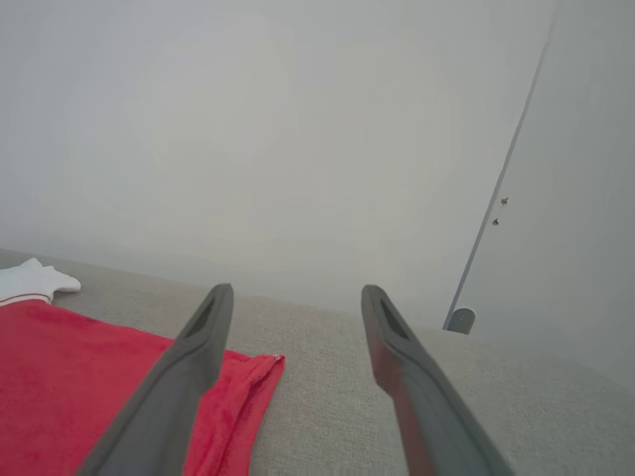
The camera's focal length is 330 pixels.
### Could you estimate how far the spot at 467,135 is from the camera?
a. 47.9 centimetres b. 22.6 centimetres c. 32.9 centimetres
a

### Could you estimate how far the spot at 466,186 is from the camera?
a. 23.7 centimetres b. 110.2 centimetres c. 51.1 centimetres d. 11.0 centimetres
c

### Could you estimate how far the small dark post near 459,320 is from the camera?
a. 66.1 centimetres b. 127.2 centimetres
a

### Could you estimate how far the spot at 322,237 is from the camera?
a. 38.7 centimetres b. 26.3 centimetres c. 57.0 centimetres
c

